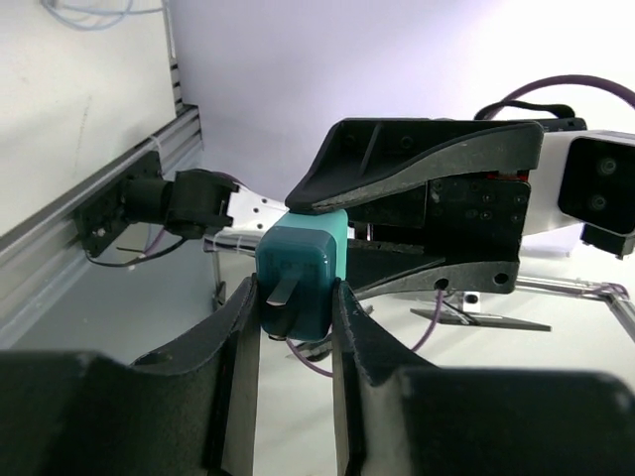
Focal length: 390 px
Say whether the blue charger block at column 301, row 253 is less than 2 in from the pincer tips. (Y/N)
Y
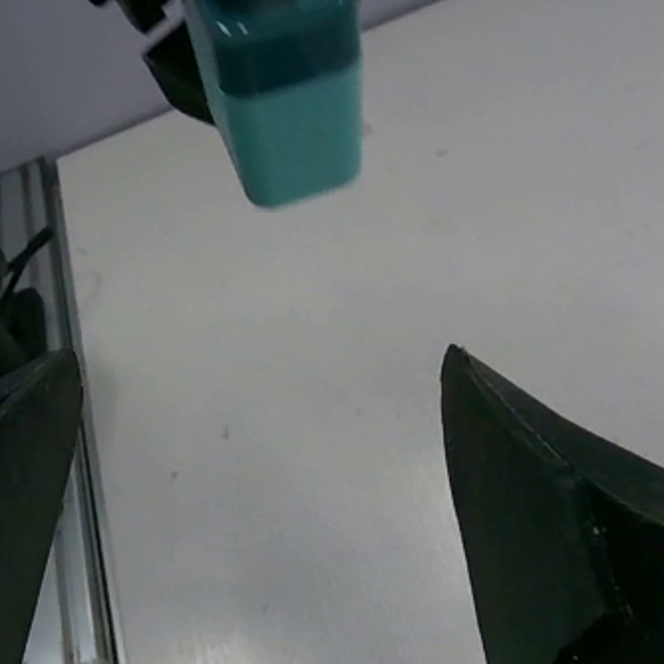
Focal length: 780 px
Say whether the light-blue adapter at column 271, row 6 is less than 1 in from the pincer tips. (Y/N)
N
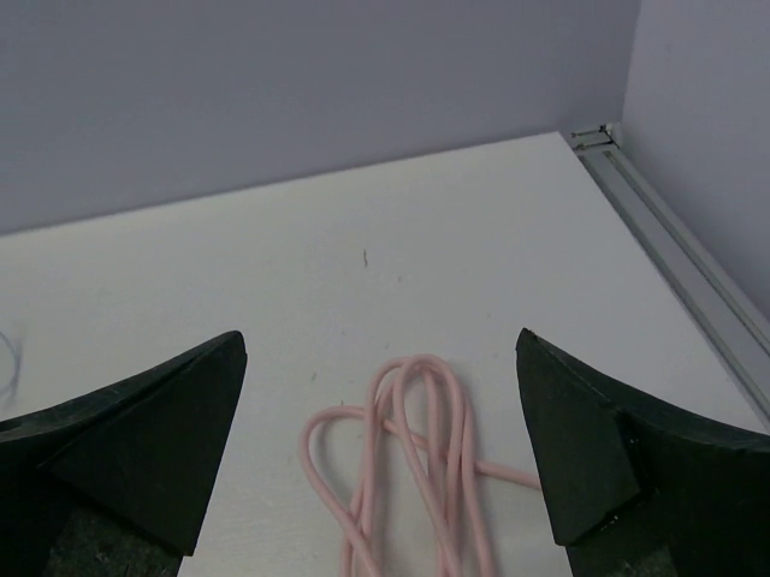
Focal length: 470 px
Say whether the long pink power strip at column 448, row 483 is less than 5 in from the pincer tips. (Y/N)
N
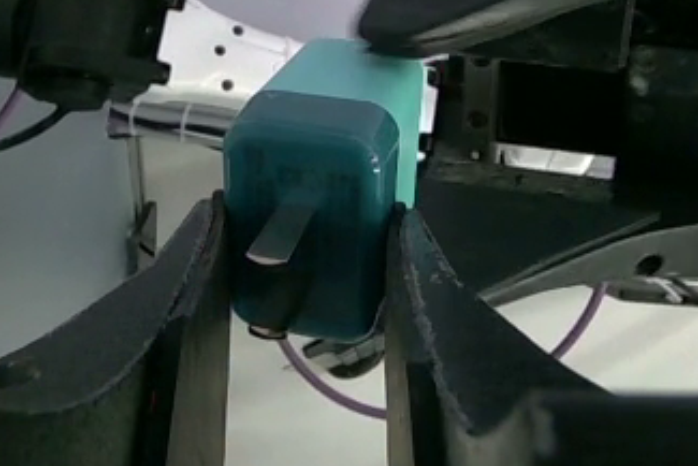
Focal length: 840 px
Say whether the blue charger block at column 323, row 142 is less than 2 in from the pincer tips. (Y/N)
Y
